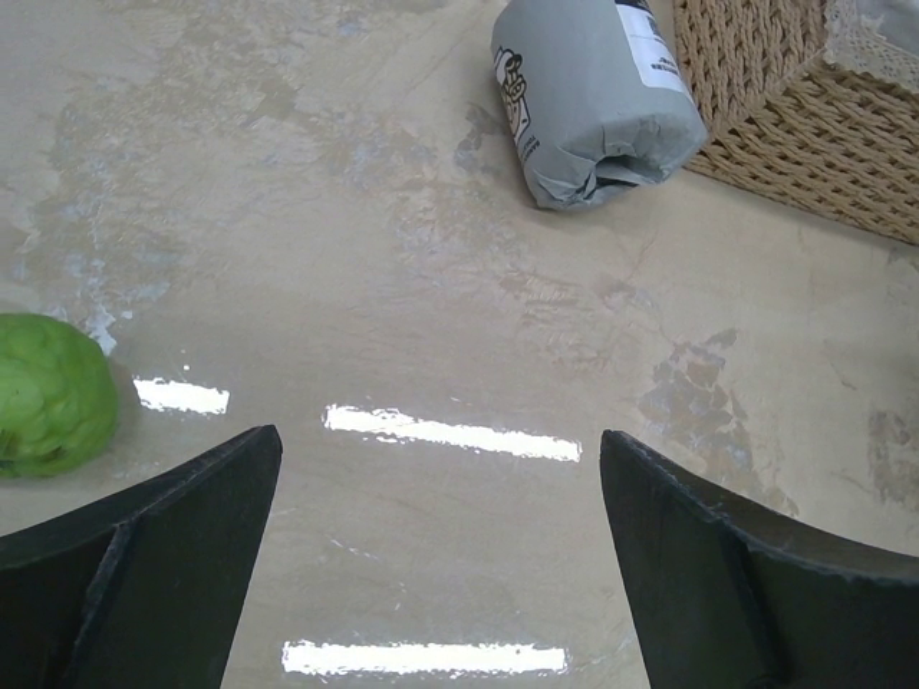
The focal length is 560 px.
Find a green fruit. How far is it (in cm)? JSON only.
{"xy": [50, 395], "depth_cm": 21.5}
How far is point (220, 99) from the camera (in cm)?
33.7
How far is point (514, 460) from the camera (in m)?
0.347
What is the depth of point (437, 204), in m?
0.371
